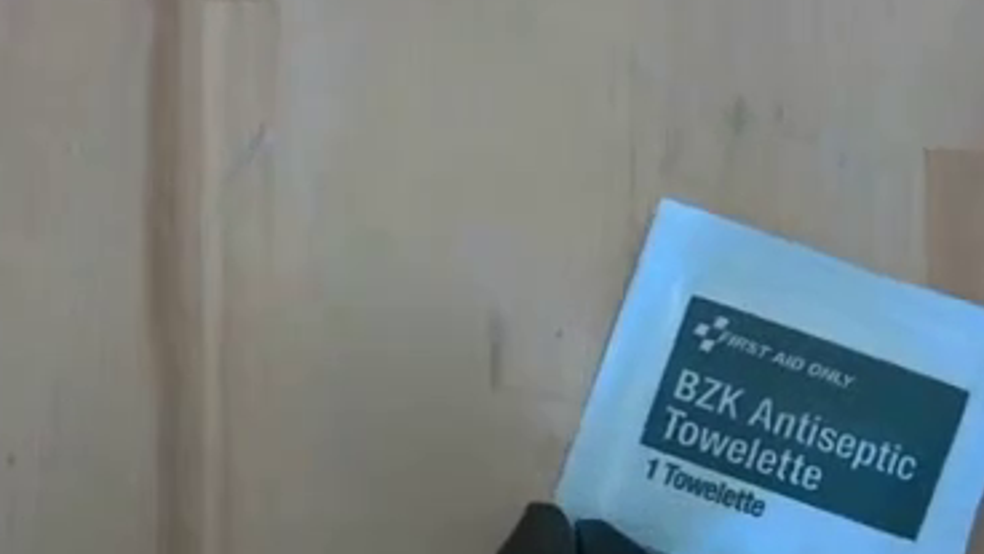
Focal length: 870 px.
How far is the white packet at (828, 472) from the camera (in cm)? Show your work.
Actual span ≈ 4.7 cm
Edge pixels: (595, 388), (973, 525)
Apparent span = √((973 − 595)² + (525 − 388)²) = 402 px
Depth = focal length × actual span ÷ apparent span = 870 × 4.7 ÷ 402 = 10.2 cm
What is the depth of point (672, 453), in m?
0.098
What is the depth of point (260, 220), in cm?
9.5
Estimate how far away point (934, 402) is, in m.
0.099
